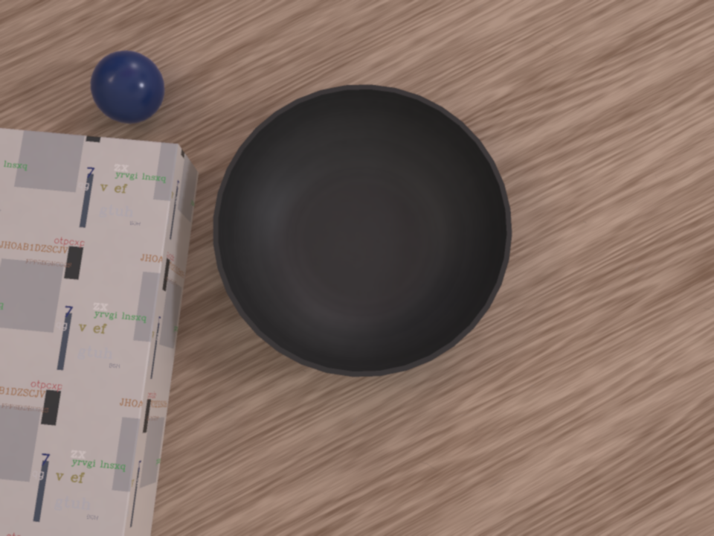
What depth would a depth sensor at the camera report for the point at (x=262, y=19)? Give it in cm. No need to be exact. Reply in plain English. It's about 52 cm away.
I want to know how far the point at (x=597, y=392) is from the camera. Give it in cm. No need to be exact. Reply in plain English. Roughly 48 cm from the viewpoint.
Seen from the camera, which is farther off, the point at (x=120, y=307) or the point at (x=114, y=27)? Reply in plain English. My answer is the point at (x=114, y=27).
How far is the bowl at (x=362, y=230) from where the picture was taken? Give it in cm. No need to be exact. Reply in plain English. It's about 49 cm away.
Is the separation between the ball at (x=127, y=86) and the camera under 60 cm? (yes/no) yes
How far off is the point at (x=472, y=150) from whoever took this picture? Give it in cm. No need to be exact. Reply in plain English. 46 cm or so.
